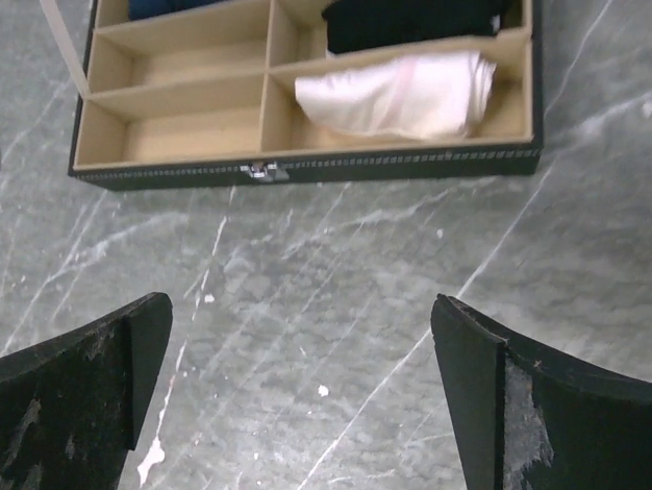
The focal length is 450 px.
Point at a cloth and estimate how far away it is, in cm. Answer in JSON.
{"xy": [416, 98], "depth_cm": 26.5}
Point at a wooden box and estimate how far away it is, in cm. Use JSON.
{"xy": [192, 120], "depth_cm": 37.2}
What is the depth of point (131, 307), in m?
0.133
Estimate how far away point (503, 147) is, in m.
0.246
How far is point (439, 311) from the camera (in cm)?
13.8
